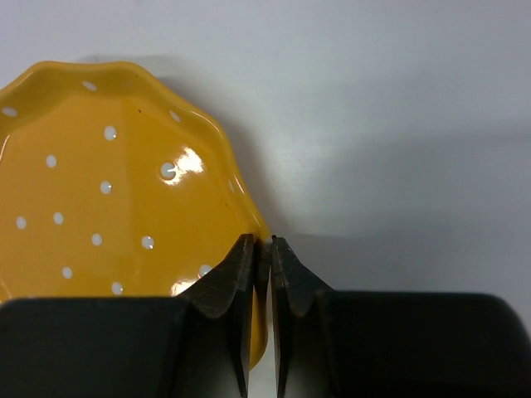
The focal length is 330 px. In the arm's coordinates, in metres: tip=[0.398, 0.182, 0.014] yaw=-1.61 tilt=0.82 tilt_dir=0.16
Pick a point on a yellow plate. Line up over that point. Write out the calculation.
Yellow plate: at (109, 208)
Where the gripper would land: (262, 243)
Error right in the image ≈ -0.082 m
Error up in the image ≈ 0.015 m
Image right, in the arm's axes = (cos(yaw), sin(yaw)) = (cos(-1.61), sin(-1.61)) = (-0.039, -0.999)
Image up, in the arm's axes = (-sin(yaw), cos(yaw)) = (0.999, -0.039)
Move = error right × image right + error up × image up = -0.082 × (-0.039, -0.999) + 0.015 × (0.999, -0.039) = (0.018, 0.081) m
Goal = tip + move = (0.398, 0.182) + (0.018, 0.081) = (0.416, 0.263) m
Distance to move = √(0.018² + 0.081²) = 0.083 m
Already lined up (within 0.02 m)? 0.083 ≥ 0.02, so no
